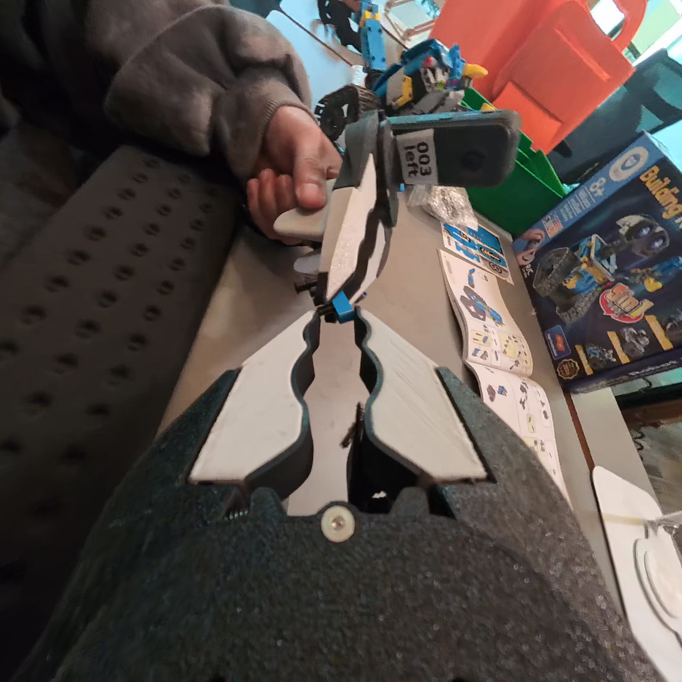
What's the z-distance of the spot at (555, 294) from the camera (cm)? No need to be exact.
Approximately 48 centimetres.
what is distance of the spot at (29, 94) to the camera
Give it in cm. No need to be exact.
Looks like 25 centimetres.
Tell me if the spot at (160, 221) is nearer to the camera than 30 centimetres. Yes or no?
yes
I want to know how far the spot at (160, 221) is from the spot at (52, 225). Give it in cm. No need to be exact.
Somewhere around 6 centimetres.
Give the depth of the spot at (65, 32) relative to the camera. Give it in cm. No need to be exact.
22 centimetres or so.
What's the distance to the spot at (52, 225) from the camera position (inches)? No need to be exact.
It's about 7 inches away.
